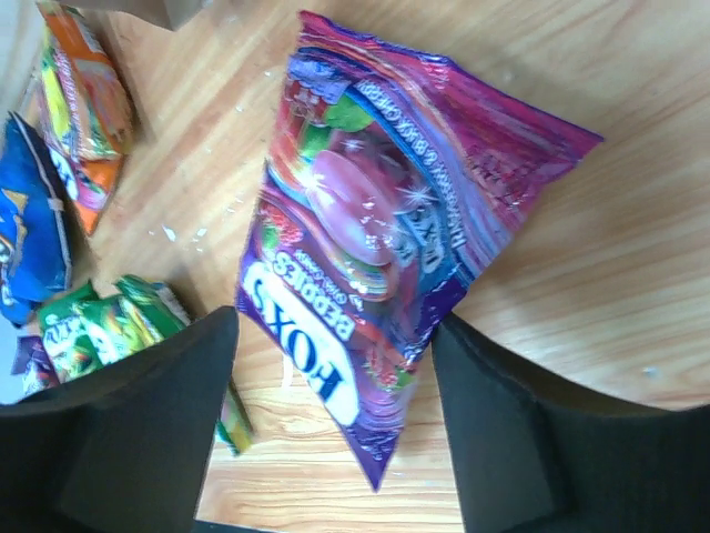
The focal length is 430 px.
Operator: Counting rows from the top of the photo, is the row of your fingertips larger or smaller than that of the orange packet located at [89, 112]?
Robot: larger
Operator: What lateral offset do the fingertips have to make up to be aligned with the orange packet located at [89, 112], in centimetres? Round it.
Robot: 17 cm to the left
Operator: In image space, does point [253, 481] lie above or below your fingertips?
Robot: below
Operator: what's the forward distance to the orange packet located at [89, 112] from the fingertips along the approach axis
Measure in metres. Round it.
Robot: 0.18 m
